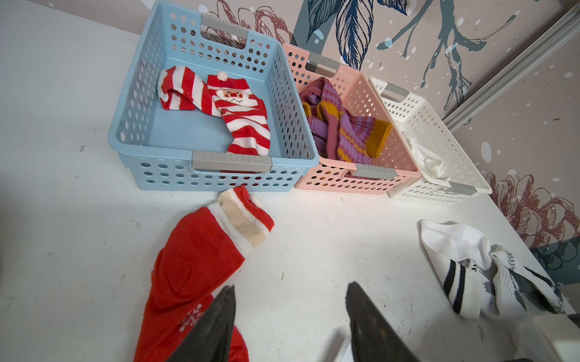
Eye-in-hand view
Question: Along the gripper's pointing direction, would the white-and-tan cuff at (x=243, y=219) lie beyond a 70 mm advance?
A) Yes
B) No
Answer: A

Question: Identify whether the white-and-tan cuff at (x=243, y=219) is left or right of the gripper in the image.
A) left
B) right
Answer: A

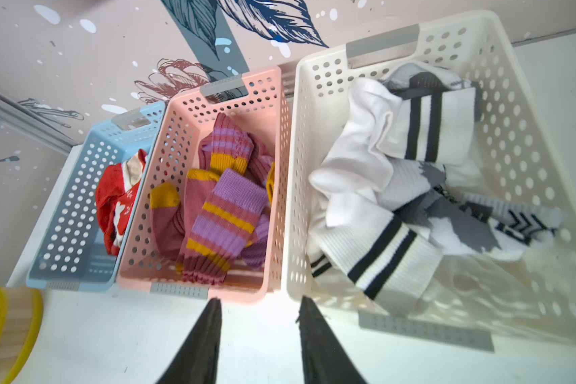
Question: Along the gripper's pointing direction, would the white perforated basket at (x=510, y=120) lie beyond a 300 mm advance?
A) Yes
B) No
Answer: B

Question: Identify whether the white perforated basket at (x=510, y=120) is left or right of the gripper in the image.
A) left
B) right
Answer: B

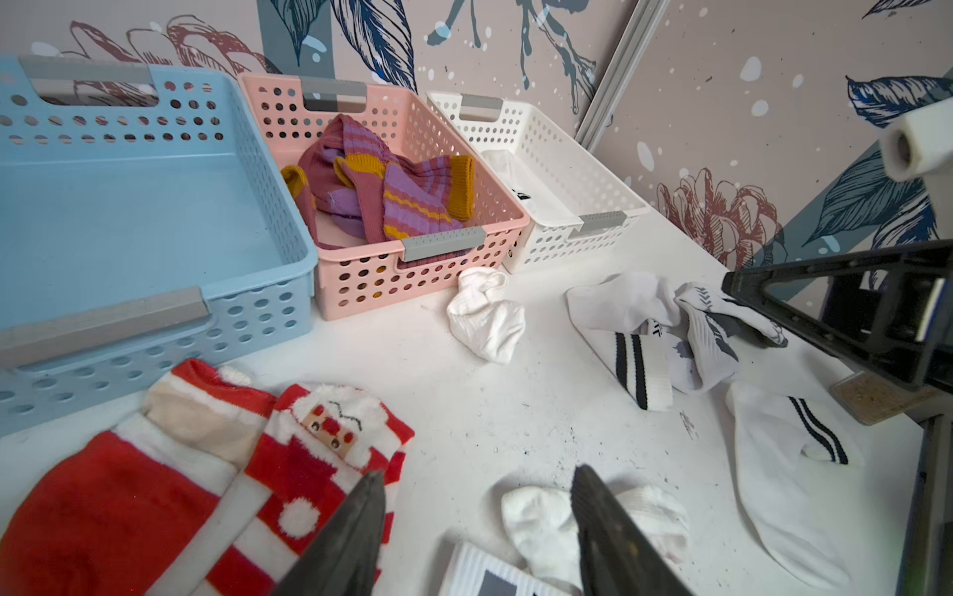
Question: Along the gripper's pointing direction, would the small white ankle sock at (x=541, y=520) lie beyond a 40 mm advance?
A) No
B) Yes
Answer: B

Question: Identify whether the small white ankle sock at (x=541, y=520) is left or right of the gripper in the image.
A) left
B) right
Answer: B

